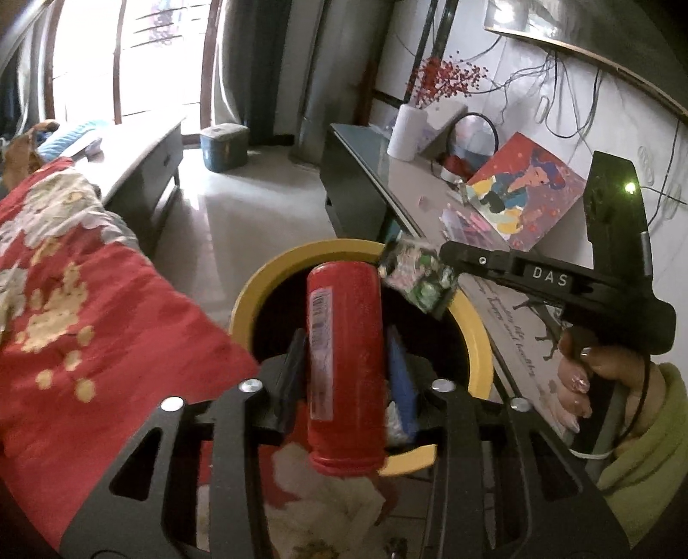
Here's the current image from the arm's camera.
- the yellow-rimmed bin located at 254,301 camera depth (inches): 9.8
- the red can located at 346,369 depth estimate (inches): 3.9
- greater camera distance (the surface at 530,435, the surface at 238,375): surface at 238,375
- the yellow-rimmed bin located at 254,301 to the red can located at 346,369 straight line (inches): 6.9
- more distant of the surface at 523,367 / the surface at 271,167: surface at 271,167
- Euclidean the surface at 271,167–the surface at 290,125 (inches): 17.7
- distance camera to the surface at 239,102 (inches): 53.9
